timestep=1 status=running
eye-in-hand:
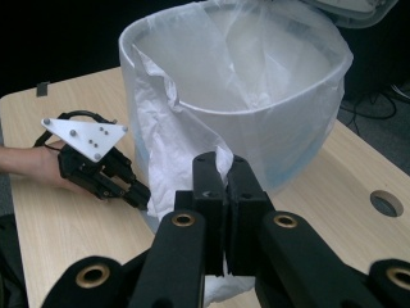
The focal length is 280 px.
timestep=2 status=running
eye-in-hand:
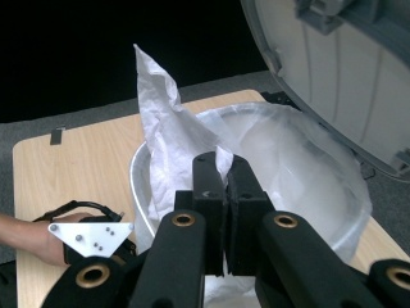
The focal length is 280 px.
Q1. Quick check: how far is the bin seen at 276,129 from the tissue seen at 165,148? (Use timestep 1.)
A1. 11.4 centimeters

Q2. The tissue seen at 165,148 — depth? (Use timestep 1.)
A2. 13.9 centimeters

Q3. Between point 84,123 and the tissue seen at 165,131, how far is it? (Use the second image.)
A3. 137.9 centimeters

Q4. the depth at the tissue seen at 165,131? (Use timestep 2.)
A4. 13.9 centimeters

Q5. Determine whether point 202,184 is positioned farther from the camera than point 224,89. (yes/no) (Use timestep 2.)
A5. no

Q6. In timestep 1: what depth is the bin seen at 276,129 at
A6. 22.3 centimeters

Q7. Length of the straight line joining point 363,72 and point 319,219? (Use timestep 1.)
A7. 149.9 centimeters

